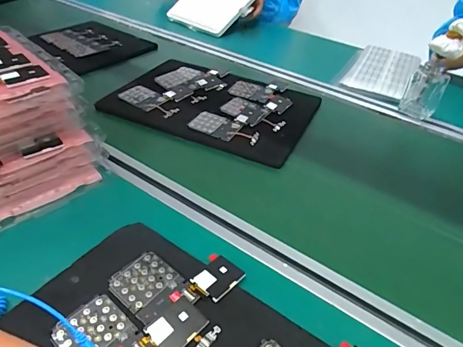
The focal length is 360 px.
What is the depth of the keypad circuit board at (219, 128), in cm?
59.4
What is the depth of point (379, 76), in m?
0.827
